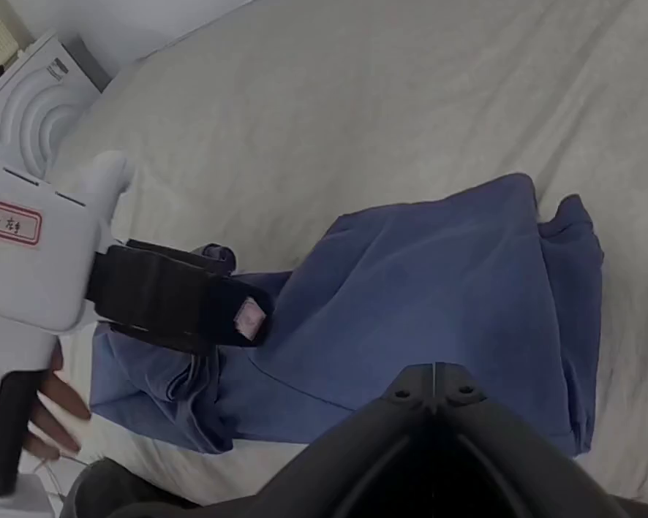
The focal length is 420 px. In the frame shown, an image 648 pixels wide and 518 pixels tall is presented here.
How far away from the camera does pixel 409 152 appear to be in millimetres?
355

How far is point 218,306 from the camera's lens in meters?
0.248

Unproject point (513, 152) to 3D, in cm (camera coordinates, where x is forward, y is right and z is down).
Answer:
(29.4, 14.8, -8.3)

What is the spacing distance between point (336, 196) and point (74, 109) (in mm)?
1477

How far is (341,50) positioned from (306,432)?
48.5 centimetres

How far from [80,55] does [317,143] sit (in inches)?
65.47

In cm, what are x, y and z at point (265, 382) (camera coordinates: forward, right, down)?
(28.1, -4.3, 8.4)

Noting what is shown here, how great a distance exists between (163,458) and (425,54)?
0.525 m

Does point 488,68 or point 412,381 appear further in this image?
point 488,68

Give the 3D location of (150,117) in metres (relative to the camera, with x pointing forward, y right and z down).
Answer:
(0.810, -0.379, -0.278)

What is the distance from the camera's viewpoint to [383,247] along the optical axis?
0.845 ft

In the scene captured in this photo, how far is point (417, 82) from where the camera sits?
405mm

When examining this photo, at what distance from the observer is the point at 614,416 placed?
179 millimetres

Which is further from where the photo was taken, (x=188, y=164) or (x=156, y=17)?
(x=156, y=17)

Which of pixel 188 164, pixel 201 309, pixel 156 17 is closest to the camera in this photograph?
pixel 201 309

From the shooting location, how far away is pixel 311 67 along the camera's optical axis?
0.546 m

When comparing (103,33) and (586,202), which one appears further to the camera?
(103,33)

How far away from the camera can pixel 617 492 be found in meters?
0.164

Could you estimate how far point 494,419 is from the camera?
0.079 meters

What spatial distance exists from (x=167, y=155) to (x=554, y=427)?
0.637 meters

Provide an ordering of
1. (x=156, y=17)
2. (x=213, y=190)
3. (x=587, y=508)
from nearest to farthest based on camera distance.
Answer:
(x=587, y=508) → (x=213, y=190) → (x=156, y=17)

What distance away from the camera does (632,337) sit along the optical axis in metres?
0.188

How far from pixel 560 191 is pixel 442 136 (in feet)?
0.411
